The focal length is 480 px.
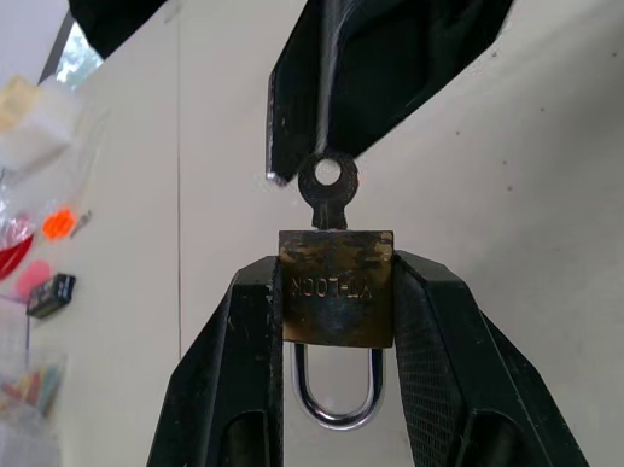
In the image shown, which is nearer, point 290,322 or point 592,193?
point 290,322

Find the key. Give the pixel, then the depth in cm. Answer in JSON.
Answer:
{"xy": [328, 188], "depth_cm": 10.0}

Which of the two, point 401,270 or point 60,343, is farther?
point 60,343

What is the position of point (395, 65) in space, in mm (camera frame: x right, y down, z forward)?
(15, -31, 90)

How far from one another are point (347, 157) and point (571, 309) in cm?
12.5

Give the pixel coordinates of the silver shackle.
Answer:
(336, 390)

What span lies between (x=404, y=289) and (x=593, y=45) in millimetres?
203

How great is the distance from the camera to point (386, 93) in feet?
0.309

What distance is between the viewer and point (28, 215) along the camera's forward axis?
1.722 ft

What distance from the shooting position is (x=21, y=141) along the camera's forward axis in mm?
568

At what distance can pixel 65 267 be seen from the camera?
422 mm

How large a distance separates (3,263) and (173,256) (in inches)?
11.16

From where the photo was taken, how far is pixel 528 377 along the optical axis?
0.215 ft

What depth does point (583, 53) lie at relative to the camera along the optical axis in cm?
22.5

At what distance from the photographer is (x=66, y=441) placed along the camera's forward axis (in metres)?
0.306

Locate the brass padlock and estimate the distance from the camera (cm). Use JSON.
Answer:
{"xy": [336, 289], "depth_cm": 9.5}

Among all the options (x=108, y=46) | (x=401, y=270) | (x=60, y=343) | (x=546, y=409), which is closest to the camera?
(x=546, y=409)

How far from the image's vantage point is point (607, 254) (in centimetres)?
18.0

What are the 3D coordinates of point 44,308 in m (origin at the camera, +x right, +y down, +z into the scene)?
(-0.224, 0.063, 0.388)
